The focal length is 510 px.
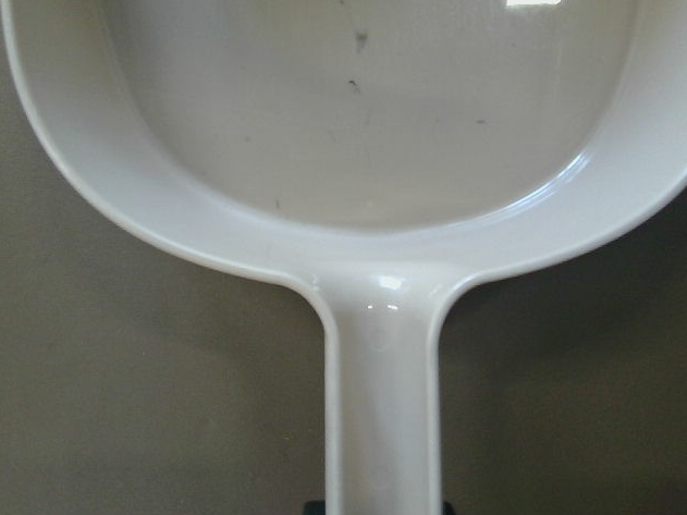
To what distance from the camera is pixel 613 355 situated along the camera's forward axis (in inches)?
7.97

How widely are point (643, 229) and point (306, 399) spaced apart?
0.150 meters

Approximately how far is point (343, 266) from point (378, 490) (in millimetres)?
62

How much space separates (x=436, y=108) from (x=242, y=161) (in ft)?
0.246

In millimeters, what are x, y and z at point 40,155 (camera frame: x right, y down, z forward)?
(-118, -40, 197)

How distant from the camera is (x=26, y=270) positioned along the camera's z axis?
0.198 m

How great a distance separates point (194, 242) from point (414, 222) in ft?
0.265

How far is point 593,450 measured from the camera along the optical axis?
0.204 meters

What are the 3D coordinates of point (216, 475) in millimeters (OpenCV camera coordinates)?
(-51, 87, 203)

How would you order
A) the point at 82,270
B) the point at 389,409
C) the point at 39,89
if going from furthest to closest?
the point at 82,270, the point at 39,89, the point at 389,409

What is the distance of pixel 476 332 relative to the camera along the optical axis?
201mm

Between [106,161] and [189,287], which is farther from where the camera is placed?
[189,287]

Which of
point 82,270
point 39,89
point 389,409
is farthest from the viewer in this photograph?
point 82,270

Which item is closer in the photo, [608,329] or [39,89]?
[39,89]

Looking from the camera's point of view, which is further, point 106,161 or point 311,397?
point 311,397

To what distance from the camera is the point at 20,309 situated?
0.199 metres

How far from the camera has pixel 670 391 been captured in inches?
8.00

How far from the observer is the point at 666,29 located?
0.173 meters

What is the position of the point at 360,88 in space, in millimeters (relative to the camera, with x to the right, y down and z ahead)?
(6, -63, 188)

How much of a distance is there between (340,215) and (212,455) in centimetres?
10.9

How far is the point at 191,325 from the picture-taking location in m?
0.200

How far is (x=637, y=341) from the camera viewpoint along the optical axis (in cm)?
20.2

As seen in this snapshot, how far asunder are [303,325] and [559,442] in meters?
0.113
